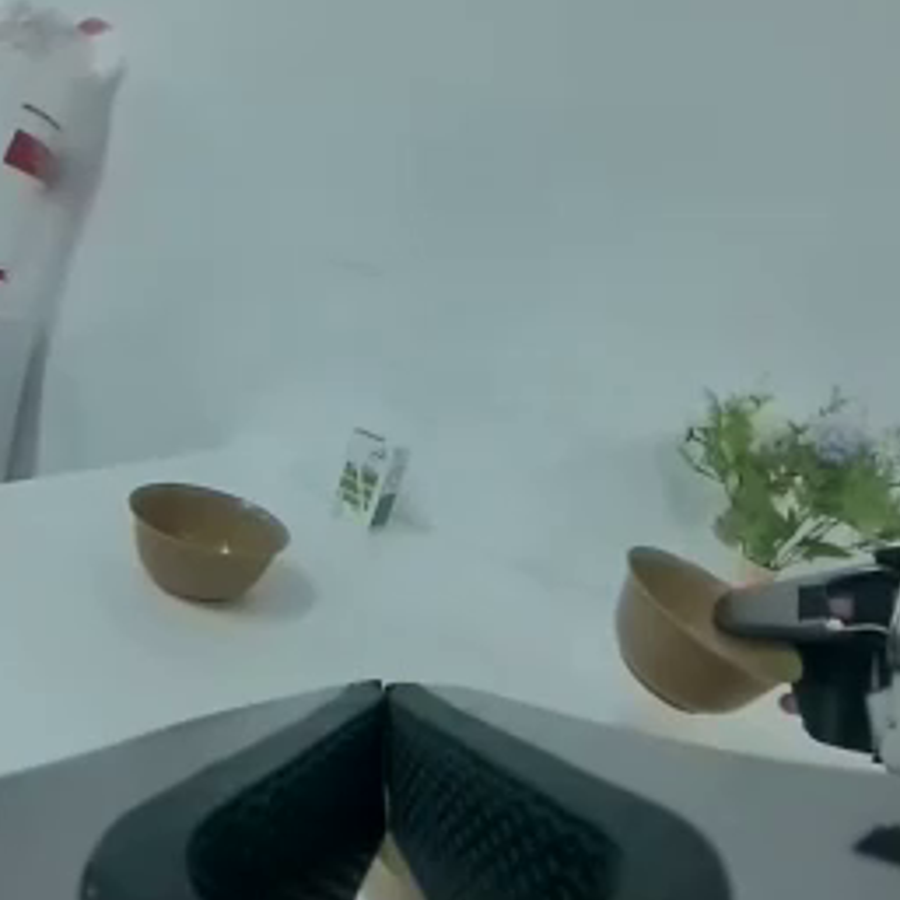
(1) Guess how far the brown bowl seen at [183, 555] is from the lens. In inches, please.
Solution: 12.5 in
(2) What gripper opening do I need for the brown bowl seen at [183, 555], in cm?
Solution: 9.0 cm
